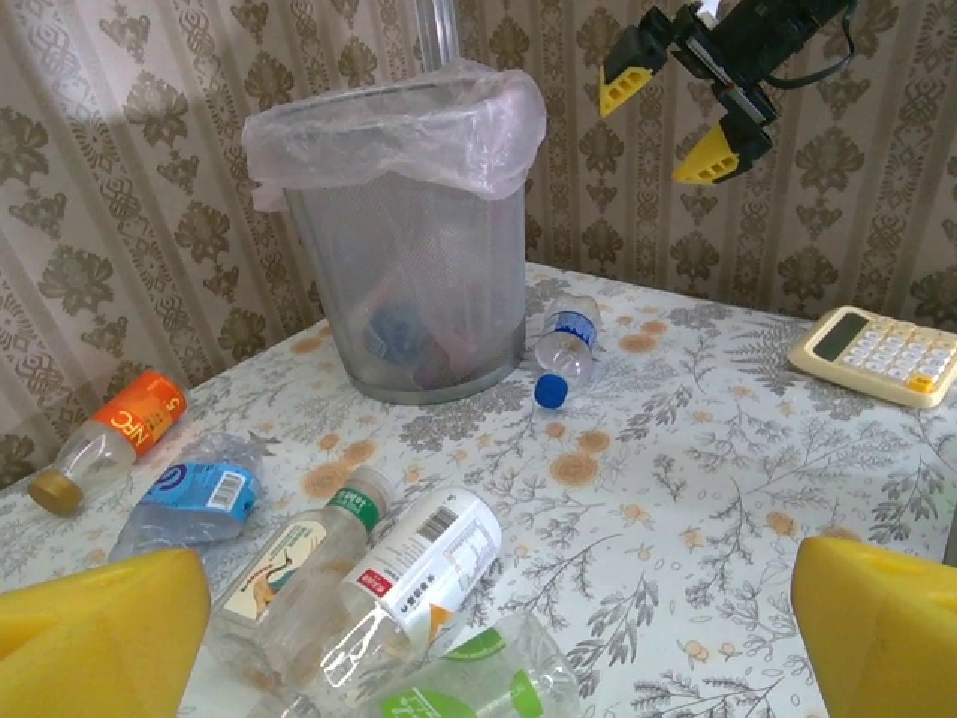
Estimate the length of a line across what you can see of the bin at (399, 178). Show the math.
True span ≈ 31.5 cm
Edges: (383, 87), (460, 397)
Apparent span = √((460 - 383)² + (397 - 87)²) = 319 px
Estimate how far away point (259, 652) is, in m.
0.35
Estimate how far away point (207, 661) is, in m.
0.38
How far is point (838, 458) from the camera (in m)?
0.48
